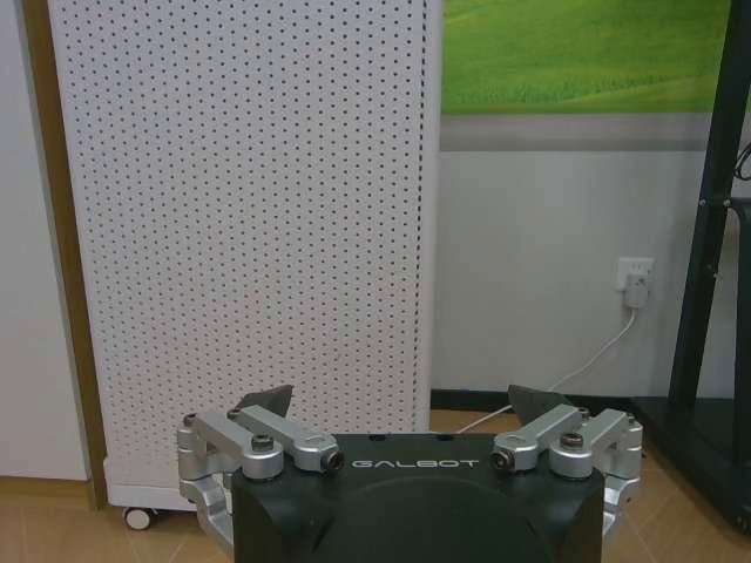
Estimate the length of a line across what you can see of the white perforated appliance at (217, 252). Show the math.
Physical span ~ 53.9 cm
Edges: (81, 252), (431, 252)
Apparent span = 431 - 81 = 350 px
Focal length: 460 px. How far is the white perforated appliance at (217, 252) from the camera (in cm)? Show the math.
Distance from the camera = focal length * physical span / apparent span = 460 * 53.9 / 350 = 70.8 cm
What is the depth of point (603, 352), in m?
1.20
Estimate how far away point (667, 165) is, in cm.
108.7
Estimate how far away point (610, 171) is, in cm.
110.2
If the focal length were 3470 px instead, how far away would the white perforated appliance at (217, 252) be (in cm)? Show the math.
Distance from the camera = focal length * physical span / apparent span = 3470 * 53.9 / 350 = 534.4 cm
